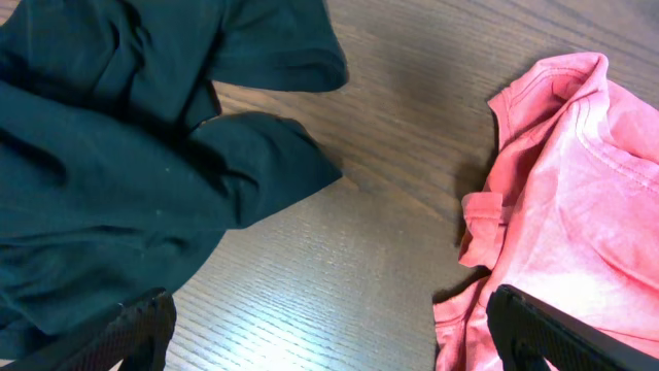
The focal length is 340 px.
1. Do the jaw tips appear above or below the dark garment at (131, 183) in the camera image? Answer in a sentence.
In the camera image, the jaw tips are below the dark garment at (131, 183).
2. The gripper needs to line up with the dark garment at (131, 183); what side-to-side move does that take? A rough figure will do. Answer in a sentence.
The lateral move that lines the hand up with the dark garment is 15 centimeters to the left.
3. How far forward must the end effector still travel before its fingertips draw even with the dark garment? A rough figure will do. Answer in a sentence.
Measured along the approach axis, the fingertips are short of the dark garment by 15 centimeters.
